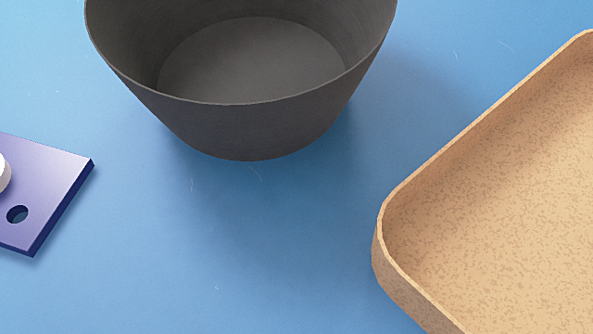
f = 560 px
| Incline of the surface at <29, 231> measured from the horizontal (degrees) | 0° |
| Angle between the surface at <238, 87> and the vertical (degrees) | 90° |
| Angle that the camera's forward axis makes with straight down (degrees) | 35° |
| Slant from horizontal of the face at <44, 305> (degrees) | 0° |
